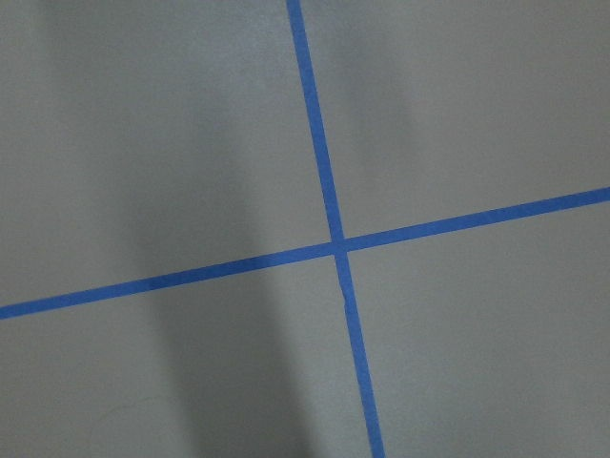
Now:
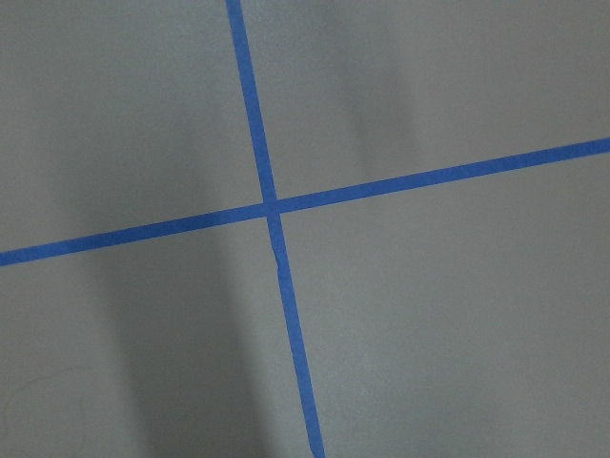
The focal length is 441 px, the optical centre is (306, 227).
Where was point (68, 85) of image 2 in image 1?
[149, 134]
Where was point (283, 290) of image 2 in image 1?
[350, 324]
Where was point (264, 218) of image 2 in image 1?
[332, 257]
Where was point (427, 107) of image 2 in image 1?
[488, 149]
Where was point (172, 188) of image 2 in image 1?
[246, 229]
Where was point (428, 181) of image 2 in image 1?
[490, 220]
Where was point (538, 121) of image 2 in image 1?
[598, 161]
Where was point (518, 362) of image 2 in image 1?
[579, 393]
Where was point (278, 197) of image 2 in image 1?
[346, 235]
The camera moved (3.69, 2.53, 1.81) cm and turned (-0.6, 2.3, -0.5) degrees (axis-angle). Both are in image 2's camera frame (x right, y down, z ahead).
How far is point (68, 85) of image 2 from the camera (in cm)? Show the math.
Same point in image 1: (149, 134)
Lens distortion: small
Without the rotation = (149, 134) rotated by (0.6, -2.3, 0.5) degrees = (129, 126)
Disparity in x = 129 - 68 = 61 px
Pixels from centre = 129 - 306 = -177 px
Depth = (focal length * move right - pixels from centre * move ahead) / disparity = (441 * 3.69 - (-177) * 1.81) / 61 = (1627.29 - (-320.37)) / 61 = 1947.66 / 61 = 31.9 cm
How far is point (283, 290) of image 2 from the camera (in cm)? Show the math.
Same point in image 1: (350, 324)
Lens distortion: small
Without the rotation = (350, 324) rotated by (0.6, -2.3, 0.5) degrees = (331, 319)
Disparity in x = 331 - 283 = 48 px
Pixels from centre = 331 - 306 = 25 px
Depth = (focal length * move right - pixels from centre * move ahead) / disparity = (441 * 3.69 - 25 * 1.81) / 48 = (1627.29 - 45.25) / 48 = 1582.04 / 48 = 33.0 cm
